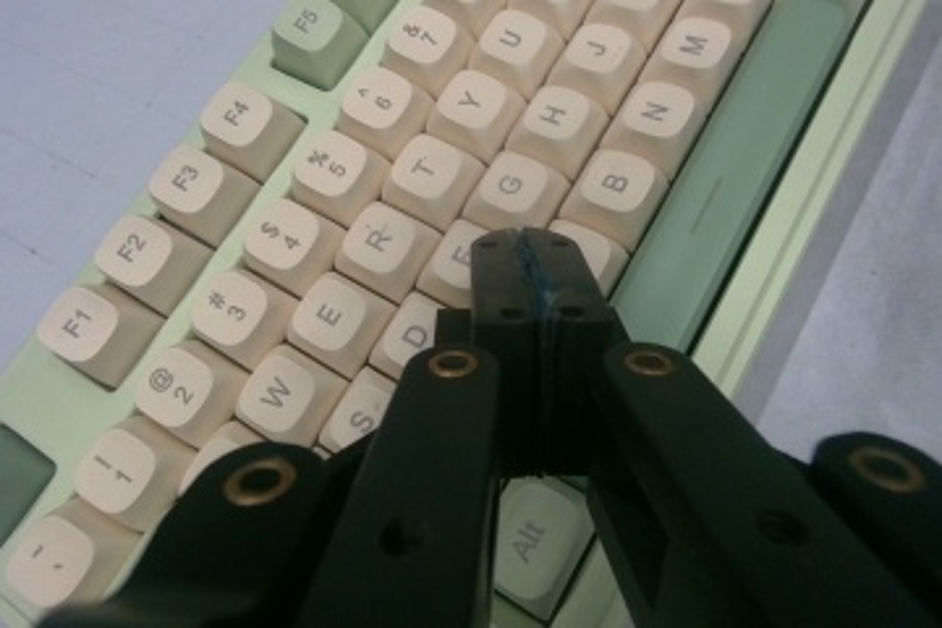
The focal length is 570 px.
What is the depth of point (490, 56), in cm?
12.9
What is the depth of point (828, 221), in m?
0.13
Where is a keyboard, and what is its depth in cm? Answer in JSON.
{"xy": [642, 124], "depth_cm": 11.9}
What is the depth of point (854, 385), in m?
0.12
